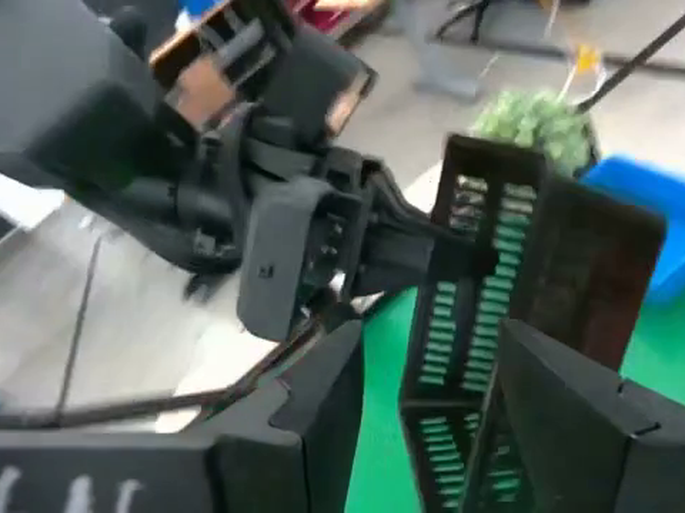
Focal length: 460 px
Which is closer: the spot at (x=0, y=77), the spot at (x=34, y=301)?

spot at (x=0, y=77)

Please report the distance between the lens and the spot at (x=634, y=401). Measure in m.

0.06

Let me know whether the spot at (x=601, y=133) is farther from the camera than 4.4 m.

No

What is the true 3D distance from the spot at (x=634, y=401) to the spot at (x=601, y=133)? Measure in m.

2.05

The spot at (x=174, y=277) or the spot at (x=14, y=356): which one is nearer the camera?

spot at (x=174, y=277)

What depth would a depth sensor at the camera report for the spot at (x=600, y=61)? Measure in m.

2.03

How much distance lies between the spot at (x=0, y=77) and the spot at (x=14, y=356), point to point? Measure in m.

4.41

